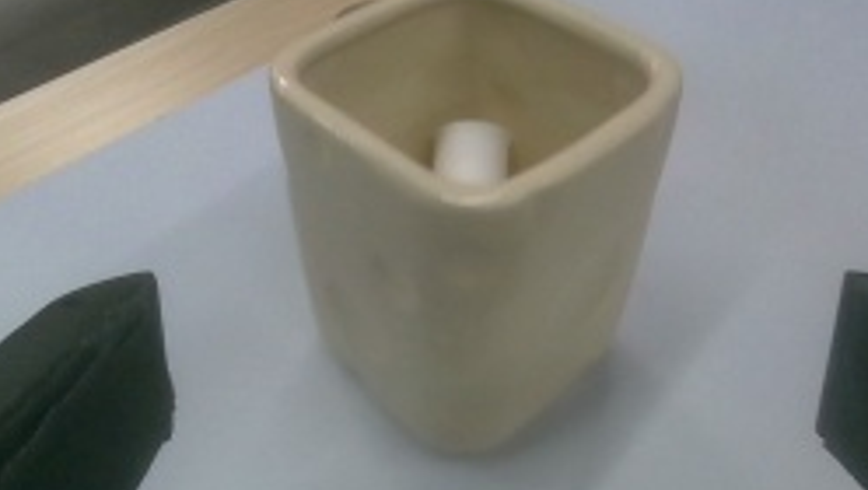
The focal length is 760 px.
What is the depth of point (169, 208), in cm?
30.9
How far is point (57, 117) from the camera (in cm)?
38.9
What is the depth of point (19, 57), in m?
1.603
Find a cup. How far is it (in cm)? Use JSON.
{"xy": [477, 208], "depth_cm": 15.1}
